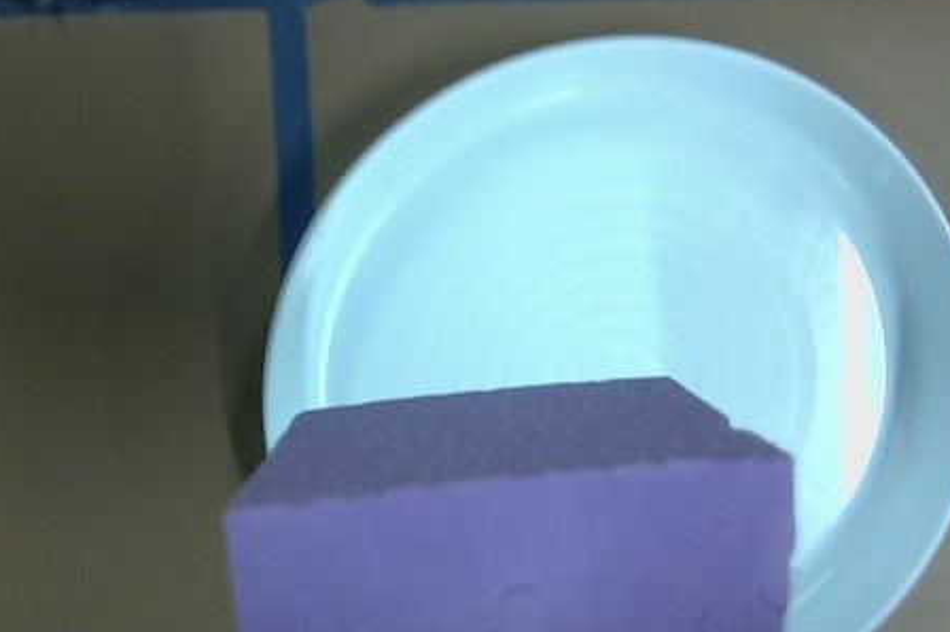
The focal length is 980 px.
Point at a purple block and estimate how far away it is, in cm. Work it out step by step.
Pixel: (512, 597)
Opposite edges: (236, 600), (785, 600)
Apparent size = 785 - 236 = 549 px
Physical size ~ 6.1 cm
Distance from the camera = focal length * physical size / apparent size = 980 * 6.1 / 549 = 10.9 cm
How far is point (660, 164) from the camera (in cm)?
25.8
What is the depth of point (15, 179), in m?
0.252
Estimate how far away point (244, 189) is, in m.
0.257
